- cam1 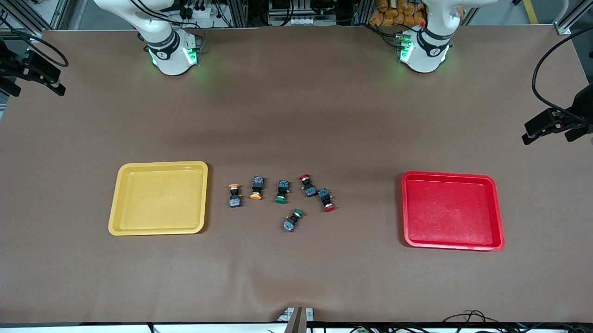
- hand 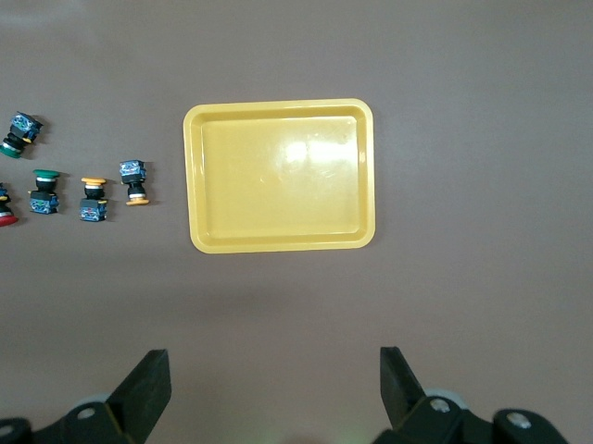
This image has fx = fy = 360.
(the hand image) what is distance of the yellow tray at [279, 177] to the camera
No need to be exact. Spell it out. sixty-six centimetres
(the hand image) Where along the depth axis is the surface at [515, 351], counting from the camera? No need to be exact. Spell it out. sixty-eight centimetres
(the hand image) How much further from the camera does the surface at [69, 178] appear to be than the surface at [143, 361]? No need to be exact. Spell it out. fifty-three centimetres
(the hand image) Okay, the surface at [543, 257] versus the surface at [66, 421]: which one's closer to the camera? the surface at [66, 421]
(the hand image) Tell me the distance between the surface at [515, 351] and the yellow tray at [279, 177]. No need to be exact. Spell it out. fifty-six centimetres
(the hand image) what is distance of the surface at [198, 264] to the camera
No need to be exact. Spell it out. sixty-eight centimetres
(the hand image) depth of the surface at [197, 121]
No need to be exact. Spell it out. sixty-four centimetres
